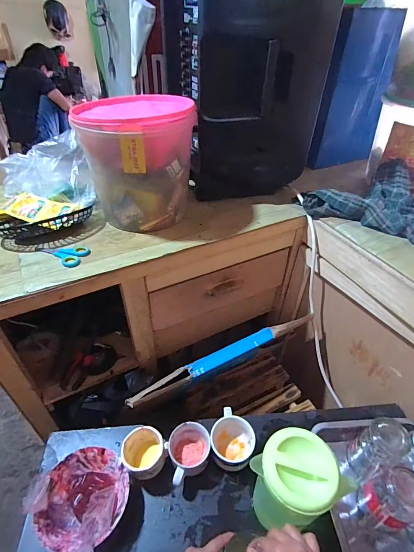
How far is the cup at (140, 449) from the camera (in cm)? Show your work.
Edge pixels: (143, 425), (143, 480)
Physical span ~ 10.4 cm
Apparent span = 480 - 425 = 55 px
Focal length ~ 310 px
Distance from the camera = focal length * physical span / apparent span = 310 * 10.4 / 55 = 58.6 cm
